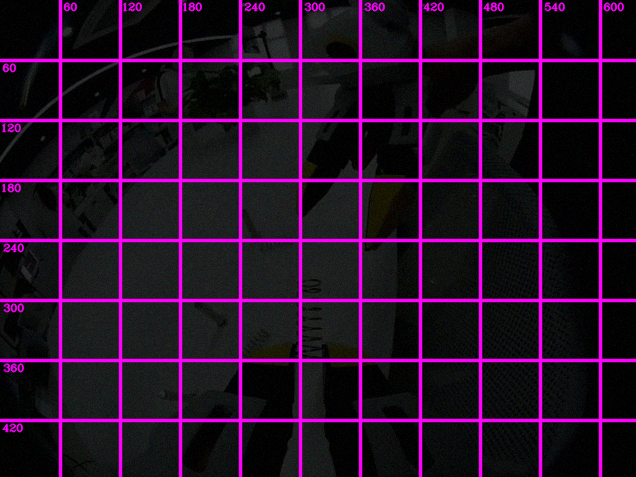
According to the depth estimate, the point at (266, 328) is 23.6 centimeters from the camera.
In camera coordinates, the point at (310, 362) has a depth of 20.3 centimeters.
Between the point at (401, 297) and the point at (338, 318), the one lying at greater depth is the point at (401, 297).
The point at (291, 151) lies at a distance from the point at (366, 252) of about 38.0 centimeters.
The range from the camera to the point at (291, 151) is 52.1 centimeters.
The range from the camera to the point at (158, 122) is 346.6 centimeters.
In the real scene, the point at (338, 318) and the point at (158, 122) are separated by 594.0 centimeters, point to point.
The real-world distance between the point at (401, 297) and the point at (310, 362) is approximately 17.1 centimeters.
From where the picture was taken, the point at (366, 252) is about 27.9 centimeters away.
